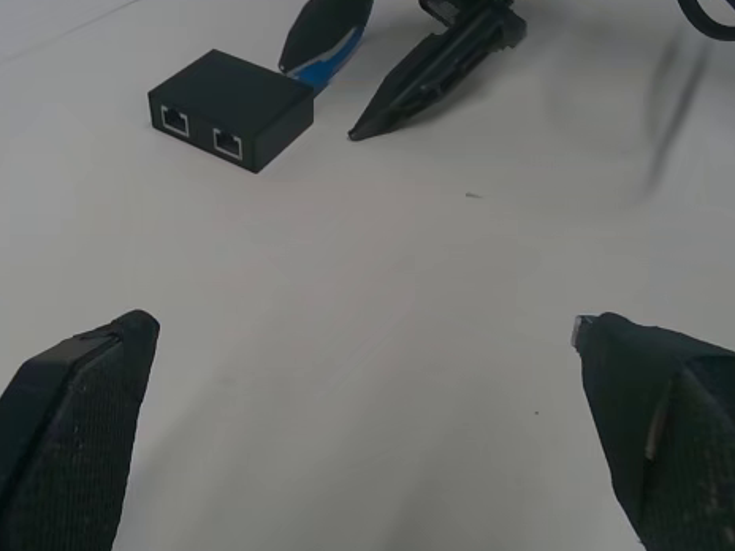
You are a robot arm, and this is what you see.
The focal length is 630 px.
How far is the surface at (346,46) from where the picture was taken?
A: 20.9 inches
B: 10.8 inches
B
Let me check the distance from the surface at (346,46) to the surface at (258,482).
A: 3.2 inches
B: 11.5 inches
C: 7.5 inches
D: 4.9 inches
C
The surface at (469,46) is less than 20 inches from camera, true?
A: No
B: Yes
B
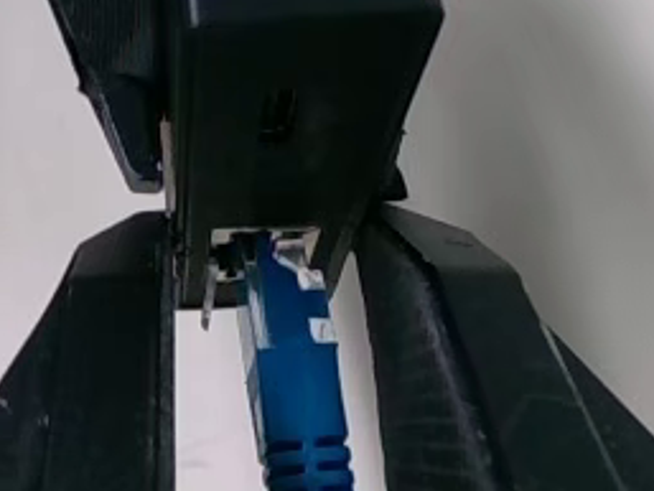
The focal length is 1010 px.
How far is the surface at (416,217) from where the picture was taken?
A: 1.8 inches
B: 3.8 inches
B
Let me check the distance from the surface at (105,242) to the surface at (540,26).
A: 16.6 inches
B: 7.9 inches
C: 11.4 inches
B
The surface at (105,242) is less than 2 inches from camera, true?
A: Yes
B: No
B
